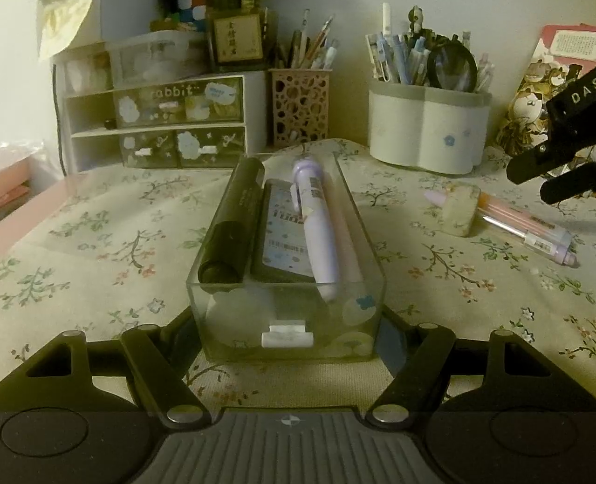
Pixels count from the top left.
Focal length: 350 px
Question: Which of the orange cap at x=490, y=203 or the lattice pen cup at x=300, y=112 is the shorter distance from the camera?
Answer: orange cap

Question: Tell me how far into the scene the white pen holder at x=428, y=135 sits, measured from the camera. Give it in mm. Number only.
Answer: 321

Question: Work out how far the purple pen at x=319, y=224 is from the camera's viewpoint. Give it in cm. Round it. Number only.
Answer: 15

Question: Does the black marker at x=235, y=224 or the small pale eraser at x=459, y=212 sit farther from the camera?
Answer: small pale eraser

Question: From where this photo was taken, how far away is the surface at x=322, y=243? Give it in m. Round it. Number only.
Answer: 0.14

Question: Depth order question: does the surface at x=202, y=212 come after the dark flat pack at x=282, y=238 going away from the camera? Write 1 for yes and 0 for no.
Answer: 1

